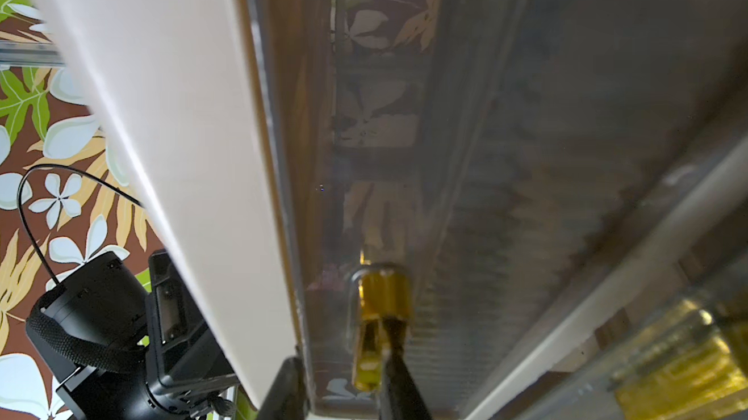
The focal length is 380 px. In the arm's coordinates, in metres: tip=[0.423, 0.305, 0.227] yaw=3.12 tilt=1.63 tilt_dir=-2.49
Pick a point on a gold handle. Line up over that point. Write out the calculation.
Gold handle: pixel (376, 319)
Spot straight below the gripper: (357, 378)
Gap right in the image ≈ 0.011 m
Gap up in the image ≈ -0.016 m (measured in the arm's xy plane; from this camera angle, the point appears above the landing spot)
Image right, in the arm's axes = (cos(yaw), sin(yaw)) = (cos(3.12), sin(3.12)) = (-1.000, 0.022)
Image up, in the arm's axes = (-sin(yaw), cos(yaw)) = (-0.022, -1.000)
Move = gap right × image right + gap up × image up = 0.011 × (-1.000, 0.022) + (-0.016) × (-0.022, -1.000) = (-0.011, 0.016) m
New position = tip + move = (0.423, 0.305) + (-0.011, 0.016) = (0.412, 0.321) m
Length of the move = √((-0.011)² + 0.016²) = 0.019 m
Lined up before moving (within 0.02 m)? 0.019 < 0.02, so yes
